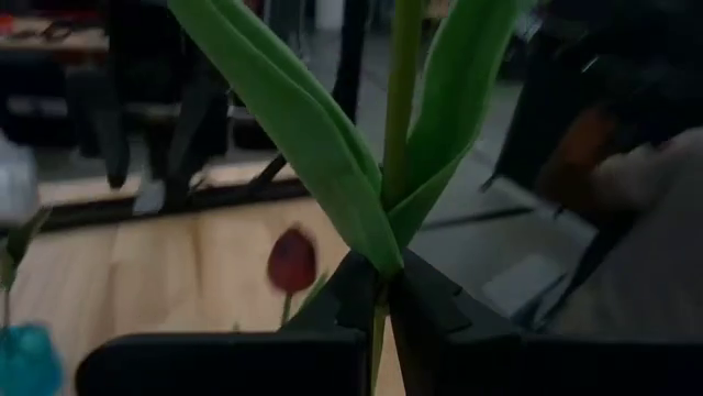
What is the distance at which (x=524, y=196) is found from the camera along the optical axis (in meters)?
2.673

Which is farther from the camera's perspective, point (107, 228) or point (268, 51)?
point (107, 228)

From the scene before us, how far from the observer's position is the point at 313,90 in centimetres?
8.7

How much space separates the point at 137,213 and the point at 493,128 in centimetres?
370.8

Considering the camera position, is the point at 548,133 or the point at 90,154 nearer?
the point at 90,154

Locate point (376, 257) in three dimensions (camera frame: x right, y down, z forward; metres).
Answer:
(0.006, 0.014, 0.089)

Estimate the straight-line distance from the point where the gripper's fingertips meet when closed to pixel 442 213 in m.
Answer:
2.367

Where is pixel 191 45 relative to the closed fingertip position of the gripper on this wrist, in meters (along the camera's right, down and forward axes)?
(-0.127, -0.131, 0.146)

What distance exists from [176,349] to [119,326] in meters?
0.617

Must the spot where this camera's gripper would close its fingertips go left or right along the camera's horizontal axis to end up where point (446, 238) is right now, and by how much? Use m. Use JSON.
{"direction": "right", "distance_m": 0.563}

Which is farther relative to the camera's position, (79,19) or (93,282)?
(79,19)

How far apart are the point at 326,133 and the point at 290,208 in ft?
2.422

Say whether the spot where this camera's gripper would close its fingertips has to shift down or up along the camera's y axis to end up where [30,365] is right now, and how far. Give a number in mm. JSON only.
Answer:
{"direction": "down", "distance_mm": 172}

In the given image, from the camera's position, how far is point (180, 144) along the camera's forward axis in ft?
0.772

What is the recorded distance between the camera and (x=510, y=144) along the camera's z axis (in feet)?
8.751

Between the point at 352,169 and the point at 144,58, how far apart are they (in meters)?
0.239

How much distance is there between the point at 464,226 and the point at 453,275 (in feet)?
1.596

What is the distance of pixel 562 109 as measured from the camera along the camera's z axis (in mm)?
2270

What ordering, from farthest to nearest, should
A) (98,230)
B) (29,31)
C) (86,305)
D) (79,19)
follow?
(79,19), (29,31), (98,230), (86,305)

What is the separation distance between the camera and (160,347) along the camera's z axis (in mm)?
34

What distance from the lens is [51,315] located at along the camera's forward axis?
0.529 metres

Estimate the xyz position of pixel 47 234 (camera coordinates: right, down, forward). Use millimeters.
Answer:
(-579, 64, 666)

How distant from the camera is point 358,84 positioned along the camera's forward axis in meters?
0.722

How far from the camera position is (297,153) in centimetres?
8.7

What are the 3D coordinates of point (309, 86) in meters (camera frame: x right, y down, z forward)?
(-0.011, -0.028, 0.087)

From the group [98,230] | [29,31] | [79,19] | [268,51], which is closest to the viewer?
[268,51]

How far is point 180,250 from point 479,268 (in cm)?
170.1
